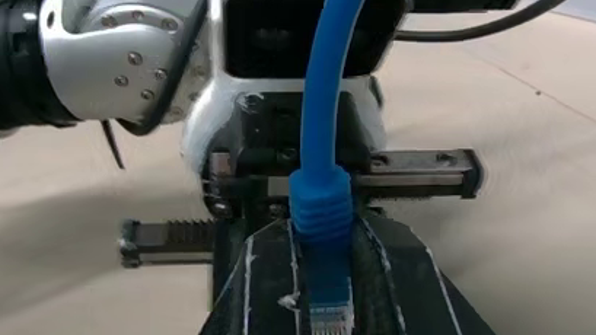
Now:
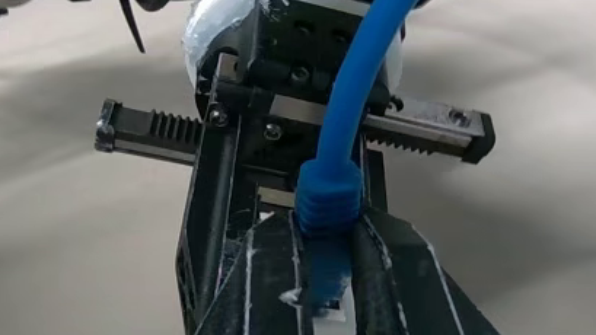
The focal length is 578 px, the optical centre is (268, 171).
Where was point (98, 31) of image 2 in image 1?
[86, 164]
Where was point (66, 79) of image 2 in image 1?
[50, 217]
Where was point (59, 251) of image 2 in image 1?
out of view
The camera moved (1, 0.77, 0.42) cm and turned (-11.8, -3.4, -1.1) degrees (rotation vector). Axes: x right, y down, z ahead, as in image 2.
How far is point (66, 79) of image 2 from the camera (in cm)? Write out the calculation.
Same point in image 1: (50, 217)
Lens distortion: small
Corrected for the turn = (50, 217) rotated by (11.8, 3.4, 1.1) degrees = (88, 94)
Shift in x = 88 - 66 = 22 px
Pixels from centre = 88 - 268 = -180 px
Depth = (focal length · move right - pixels from centre · move ahead) / shift = (578 · 1 - (-180) · 0.42) / 22 = (578 - (-75.6)) / 22 = 653.6 / 22 = 29.7 cm
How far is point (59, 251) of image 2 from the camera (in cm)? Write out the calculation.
Same point in image 1: out of view, so can't triangulate
Depth ≈ 21.6 cm
